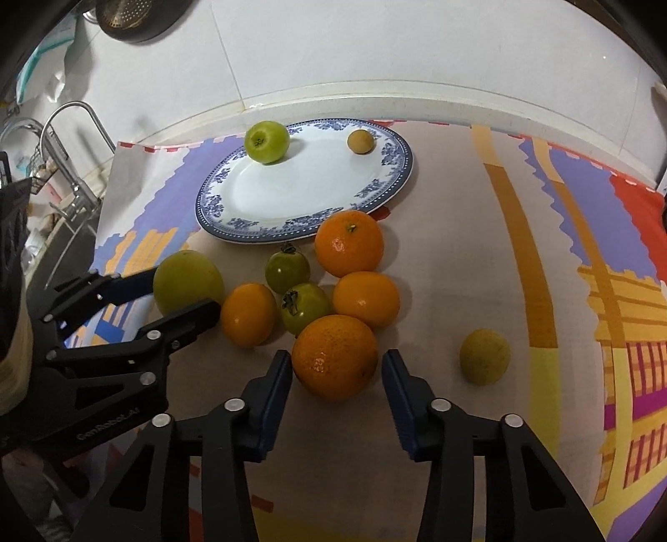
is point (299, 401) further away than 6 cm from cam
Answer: Yes
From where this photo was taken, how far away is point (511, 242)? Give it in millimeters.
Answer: Looks like 159 mm.
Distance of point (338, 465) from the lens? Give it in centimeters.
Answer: 10.6 cm, roughly.
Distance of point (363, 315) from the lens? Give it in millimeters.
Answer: Roughly 125 mm from the viewpoint.
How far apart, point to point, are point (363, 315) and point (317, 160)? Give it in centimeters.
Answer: It comes to 19.0 cm.
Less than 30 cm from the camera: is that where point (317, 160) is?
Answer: Yes
